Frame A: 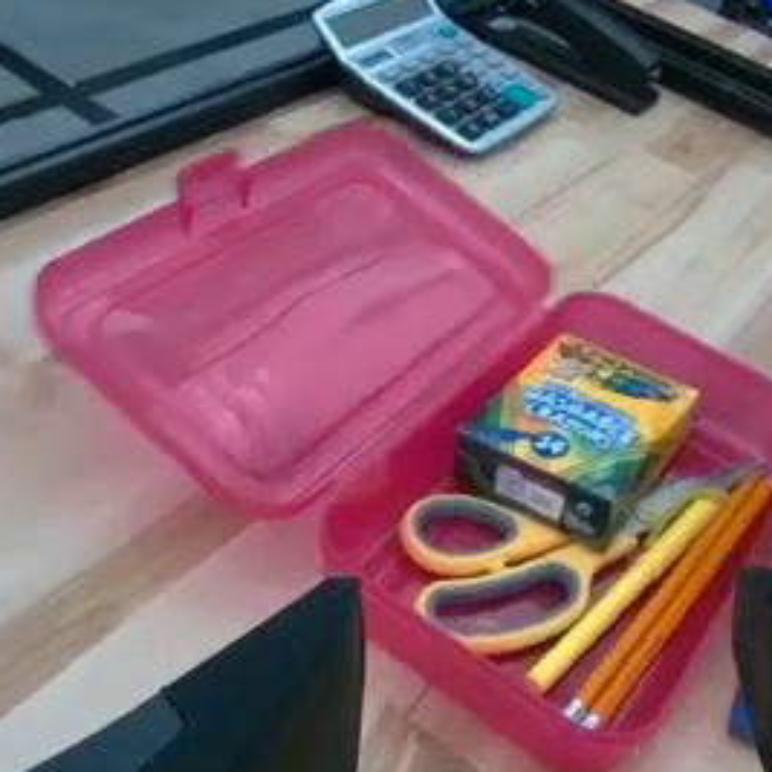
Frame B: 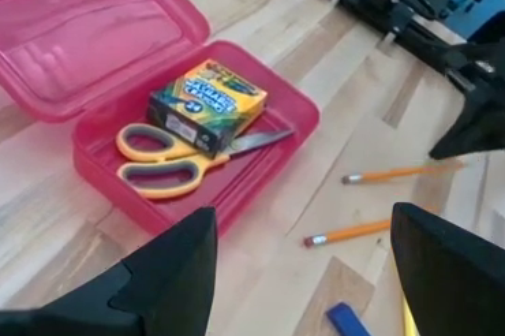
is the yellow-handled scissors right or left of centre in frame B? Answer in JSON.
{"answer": "left"}
